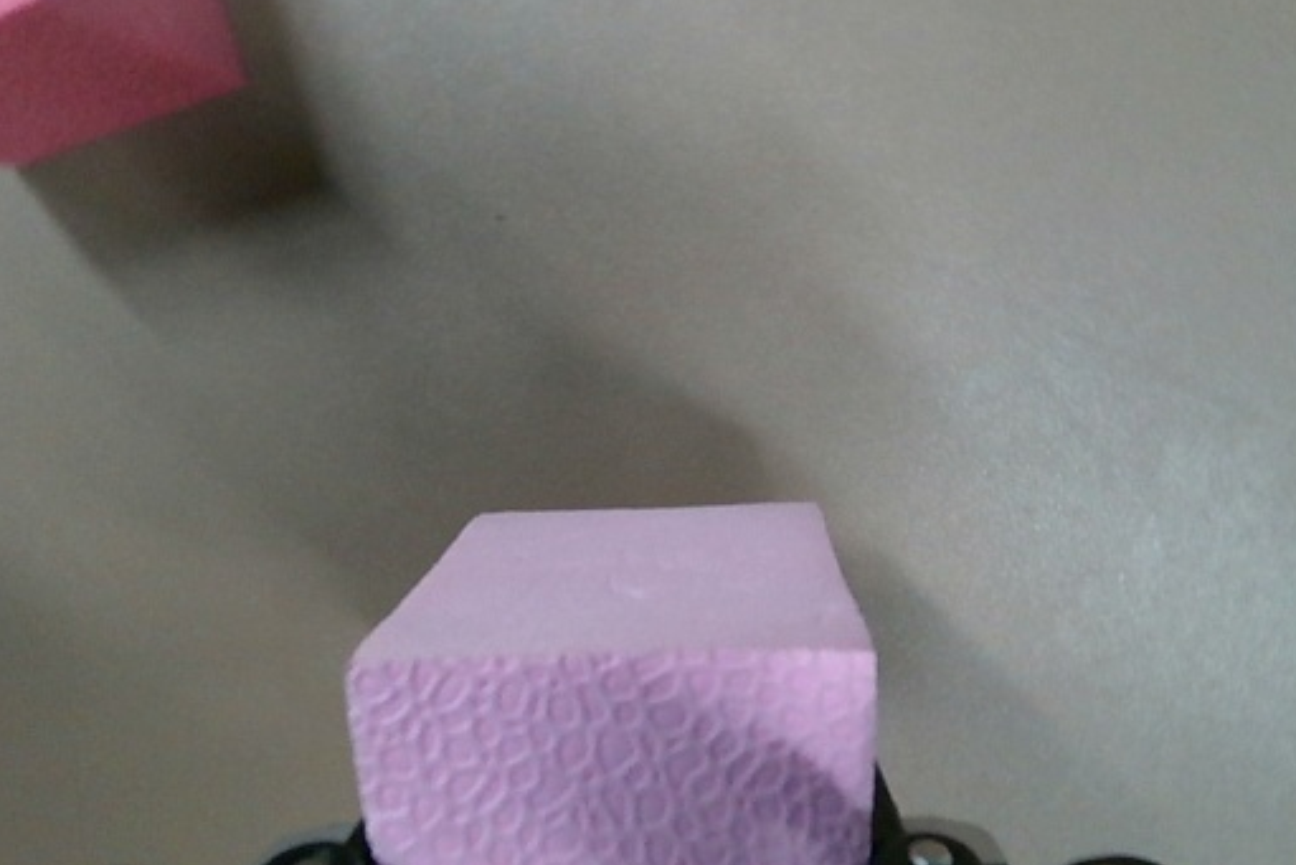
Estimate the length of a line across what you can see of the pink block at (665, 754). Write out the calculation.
Physical size ~ 5.8 cm
Edges: (356, 754), (873, 754)
Size in pixels = 873 - 356 = 517 px
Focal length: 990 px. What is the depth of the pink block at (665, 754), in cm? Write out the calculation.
Distance = focal length * physical size / size in pixels = 990 * 5.8 / 517 = 11.1 cm
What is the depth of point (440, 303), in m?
0.21
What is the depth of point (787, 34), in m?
0.20
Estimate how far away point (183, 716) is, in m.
0.22
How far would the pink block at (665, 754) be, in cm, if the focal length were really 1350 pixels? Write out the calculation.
Distance = focal length * physical size / size in pixels = 1350 * 5.8 / 517 = 15.1 cm
